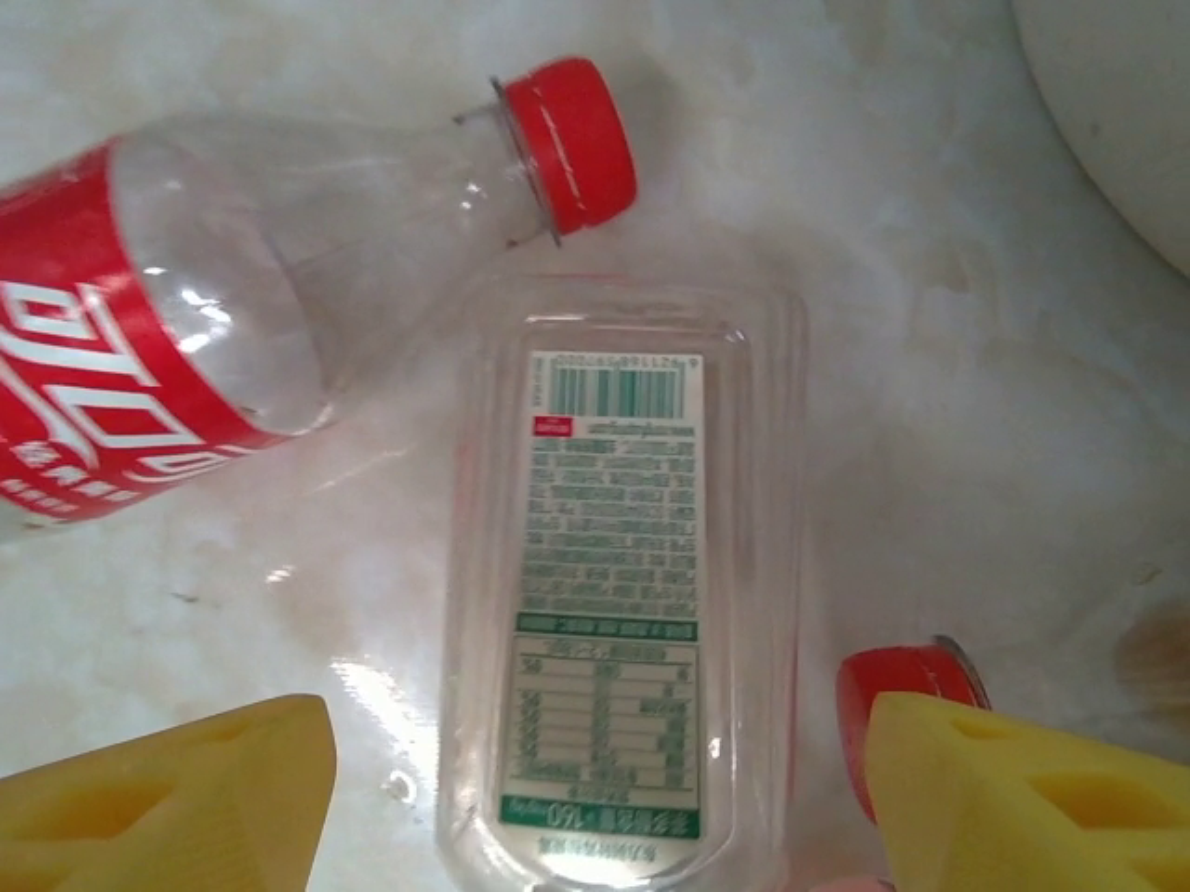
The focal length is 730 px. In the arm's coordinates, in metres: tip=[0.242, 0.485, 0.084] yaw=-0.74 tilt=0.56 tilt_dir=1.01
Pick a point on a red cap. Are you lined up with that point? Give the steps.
Red cap: at (564, 110)
Going straight down, the gripper lands at: (608, 708)
Offset right in the picture ≈ -0.008 m
Offset up in the picture ≈ 0.098 m
Picture right, in the arm's axes = (cos(yaw), sin(yaw)) = (cos(-0.74), sin(-0.74)) = (0.738, -0.674)
Picture up, in the arm's axes = (-sin(yaw), cos(yaw)) = (0.674, 0.738)
Move = offset right × picture right + offset up × picture up = -0.008 × (0.738, -0.674) + 0.098 × (0.674, 0.738) = (0.060, 0.078) m
Target = tip + move = (0.242, 0.485) + (0.060, 0.078) = (0.302, 0.563) m
Distance to move = √(0.060² + 0.078²) = 0.098 m
Lined up (within 0.02 m)? 0.098 ≥ 0.02, so no
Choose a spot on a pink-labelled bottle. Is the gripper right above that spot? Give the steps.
Pink-labelled bottle: at (216, 274)
Going straight down, the gripper lands at: (608, 708)
Offset right in the picture ≈ -0.066 m
Offset up in the picture ≈ 0.067 m
Picture right, in the arm's axes = (cos(yaw), sin(yaw)) = (cos(-0.74), sin(-0.74)) = (0.738, -0.674)
Picture up, in the arm's axes = (-sin(yaw), cos(yaw)) = (0.674, 0.738)
Move = offset right × picture right + offset up × picture up = -0.066 × (0.738, -0.674) + 0.067 × (0.674, 0.738) = (-0.004, 0.094) m
Target = tip + move = (0.242, 0.485) + (-0.004, 0.094) = (0.238, 0.579) m
Distance to move = √((-0.004)² + 0.094²) = 0.094 m
Lined up (within 0.02 m)? 0.094 ≥ 0.02, so no
